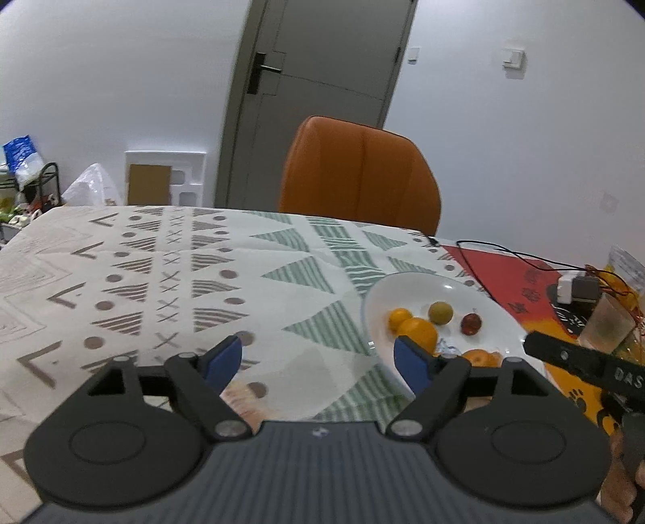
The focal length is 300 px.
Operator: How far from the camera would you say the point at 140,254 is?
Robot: 29.7 centimeters
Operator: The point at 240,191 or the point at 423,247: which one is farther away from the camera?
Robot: the point at 240,191
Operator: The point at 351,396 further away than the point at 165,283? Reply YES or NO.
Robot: NO
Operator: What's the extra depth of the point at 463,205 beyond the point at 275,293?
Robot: 77.6 centimeters
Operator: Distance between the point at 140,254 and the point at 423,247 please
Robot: 43.1 centimeters
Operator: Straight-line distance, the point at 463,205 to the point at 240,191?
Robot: 115.1 centimeters
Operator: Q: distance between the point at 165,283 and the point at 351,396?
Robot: 20.2 centimeters
